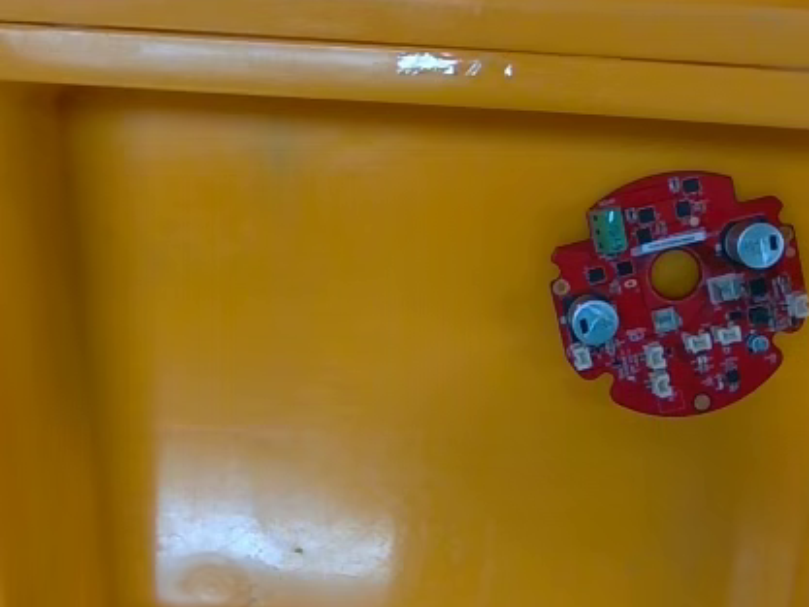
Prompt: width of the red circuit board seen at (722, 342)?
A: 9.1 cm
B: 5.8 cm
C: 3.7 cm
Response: A

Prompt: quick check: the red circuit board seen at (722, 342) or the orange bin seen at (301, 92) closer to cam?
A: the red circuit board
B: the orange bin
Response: B

